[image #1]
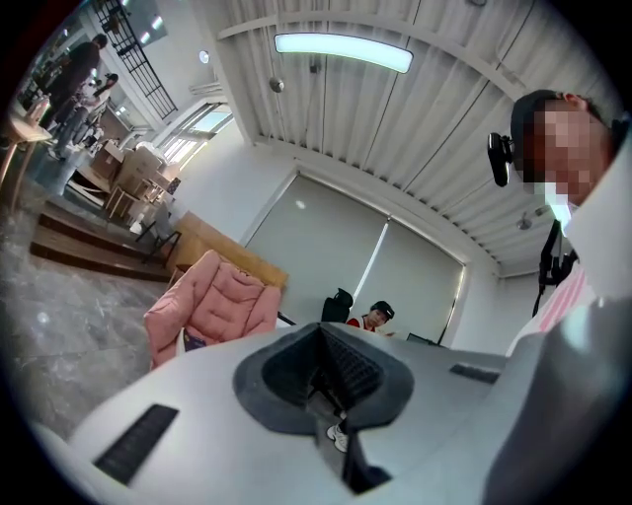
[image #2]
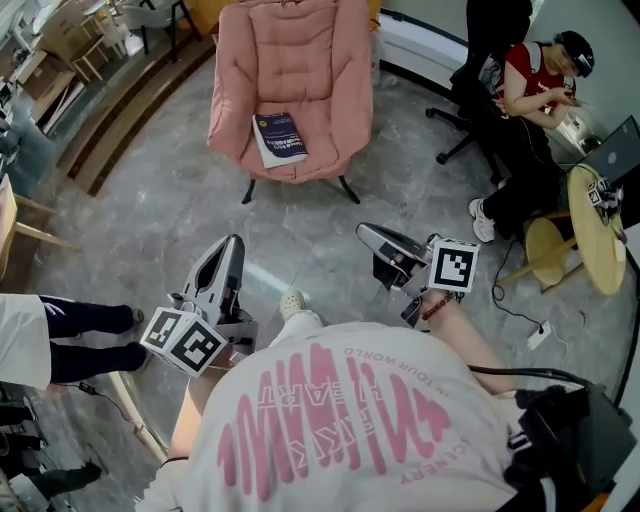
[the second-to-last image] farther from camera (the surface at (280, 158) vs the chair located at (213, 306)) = the surface at (280, 158)
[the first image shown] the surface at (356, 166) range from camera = 188 cm
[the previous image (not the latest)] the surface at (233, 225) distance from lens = 173 cm
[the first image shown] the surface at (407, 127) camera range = 107 cm
